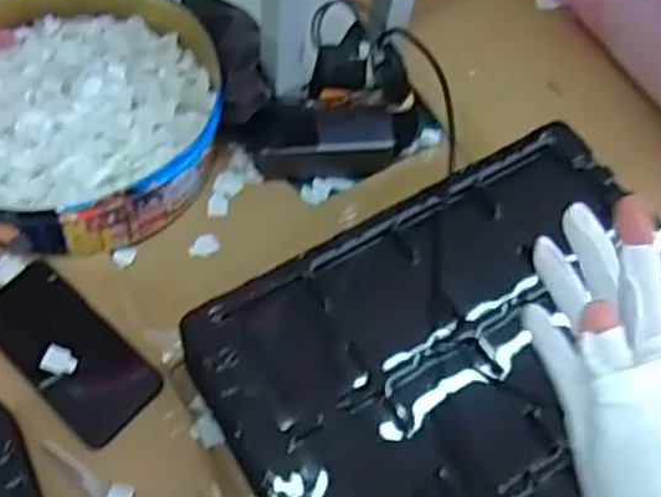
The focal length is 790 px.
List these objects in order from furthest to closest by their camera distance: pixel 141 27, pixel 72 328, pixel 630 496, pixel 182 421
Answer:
pixel 72 328
pixel 141 27
pixel 182 421
pixel 630 496

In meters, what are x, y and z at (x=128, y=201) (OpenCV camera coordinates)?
(-0.174, -0.040, 0.665)

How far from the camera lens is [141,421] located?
63.6 centimetres

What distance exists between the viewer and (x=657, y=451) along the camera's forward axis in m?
0.37

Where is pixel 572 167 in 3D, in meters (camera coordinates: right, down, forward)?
(0.200, -0.069, 0.683)

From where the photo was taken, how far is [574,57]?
2.820ft

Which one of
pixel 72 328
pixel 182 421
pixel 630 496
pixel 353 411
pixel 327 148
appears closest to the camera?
pixel 630 496

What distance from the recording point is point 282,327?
59.9cm

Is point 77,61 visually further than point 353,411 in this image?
Yes

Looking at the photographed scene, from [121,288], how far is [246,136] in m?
0.19

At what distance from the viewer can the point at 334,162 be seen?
0.78 m

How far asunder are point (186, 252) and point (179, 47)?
234 millimetres

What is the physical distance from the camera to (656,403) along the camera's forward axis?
37.9 centimetres

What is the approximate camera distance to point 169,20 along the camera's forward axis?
0.82 m

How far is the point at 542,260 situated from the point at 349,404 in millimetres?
193

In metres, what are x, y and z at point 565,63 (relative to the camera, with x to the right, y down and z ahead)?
(0.245, -0.195, 0.852)

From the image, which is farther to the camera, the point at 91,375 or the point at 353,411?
the point at 91,375

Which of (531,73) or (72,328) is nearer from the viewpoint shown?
(531,73)

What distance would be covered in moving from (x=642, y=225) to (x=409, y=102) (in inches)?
14.60

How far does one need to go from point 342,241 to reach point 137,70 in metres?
0.30

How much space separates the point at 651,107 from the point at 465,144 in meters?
0.19

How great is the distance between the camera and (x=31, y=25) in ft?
2.62

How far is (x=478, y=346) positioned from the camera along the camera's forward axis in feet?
1.97
